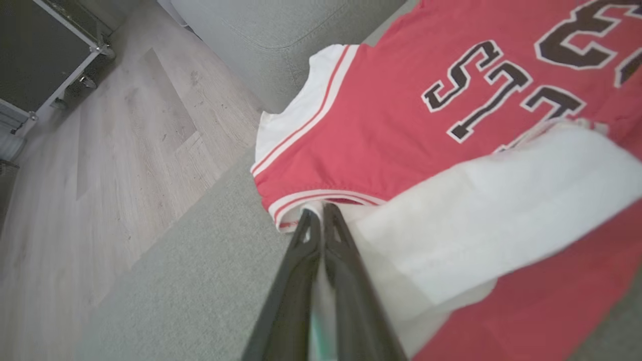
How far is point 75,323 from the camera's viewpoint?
31.58 inches

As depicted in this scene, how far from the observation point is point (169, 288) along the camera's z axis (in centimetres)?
21.9

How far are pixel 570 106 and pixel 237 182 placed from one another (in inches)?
10.02

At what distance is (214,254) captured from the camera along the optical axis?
209 mm

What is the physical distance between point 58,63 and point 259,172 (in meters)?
2.330

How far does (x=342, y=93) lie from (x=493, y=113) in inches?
4.64

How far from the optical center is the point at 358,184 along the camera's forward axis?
167mm

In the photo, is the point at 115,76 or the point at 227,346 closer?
the point at 227,346

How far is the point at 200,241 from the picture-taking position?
0.751 ft

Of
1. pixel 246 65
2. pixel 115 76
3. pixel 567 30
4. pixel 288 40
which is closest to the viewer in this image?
pixel 567 30

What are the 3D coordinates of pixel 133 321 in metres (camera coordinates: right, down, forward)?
(-0.176, 0.122, 0.222)

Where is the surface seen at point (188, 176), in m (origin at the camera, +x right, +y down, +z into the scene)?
(-0.477, -0.054, 0.882)

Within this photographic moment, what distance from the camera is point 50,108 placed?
209.5cm

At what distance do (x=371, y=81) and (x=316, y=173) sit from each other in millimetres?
95

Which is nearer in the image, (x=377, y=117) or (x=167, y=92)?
(x=377, y=117)

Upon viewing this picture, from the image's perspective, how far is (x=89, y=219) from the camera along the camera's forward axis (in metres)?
1.034

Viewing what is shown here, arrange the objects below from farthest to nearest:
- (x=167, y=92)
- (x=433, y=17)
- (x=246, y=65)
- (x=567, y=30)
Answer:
(x=167, y=92) > (x=246, y=65) > (x=433, y=17) > (x=567, y=30)

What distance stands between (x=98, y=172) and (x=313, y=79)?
56.48 inches

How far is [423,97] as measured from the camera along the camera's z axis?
0.586 feet

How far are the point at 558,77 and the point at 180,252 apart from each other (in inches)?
12.63

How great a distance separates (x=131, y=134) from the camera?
1199mm

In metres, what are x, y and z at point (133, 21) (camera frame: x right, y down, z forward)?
(-1.716, -1.556, 2.145)

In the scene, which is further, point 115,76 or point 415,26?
point 115,76
